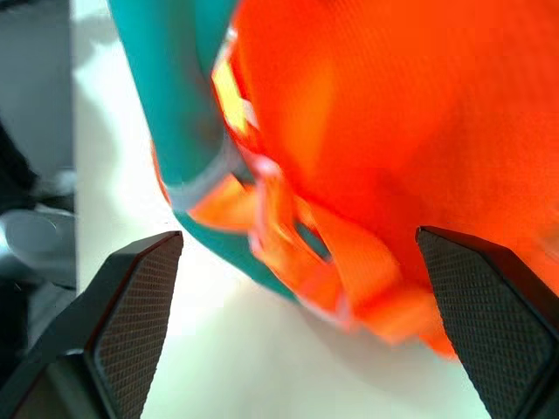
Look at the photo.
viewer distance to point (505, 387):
6.6 centimetres
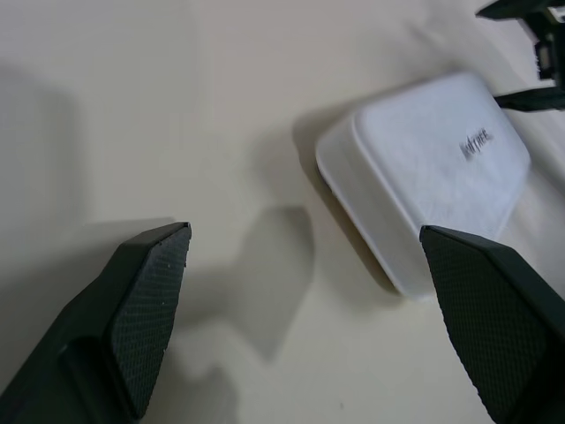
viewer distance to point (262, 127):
14.9 centimetres
